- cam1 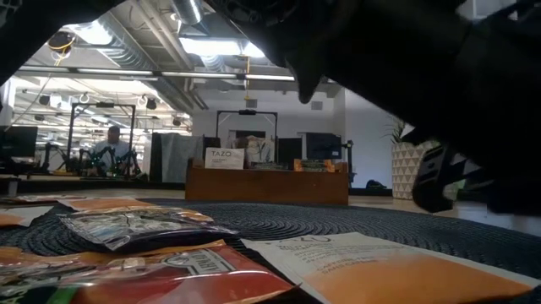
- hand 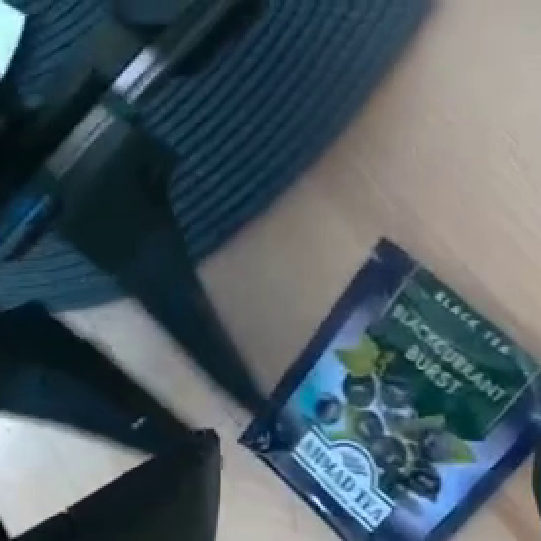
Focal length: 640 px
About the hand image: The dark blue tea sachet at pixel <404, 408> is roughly 6.9 cm across.
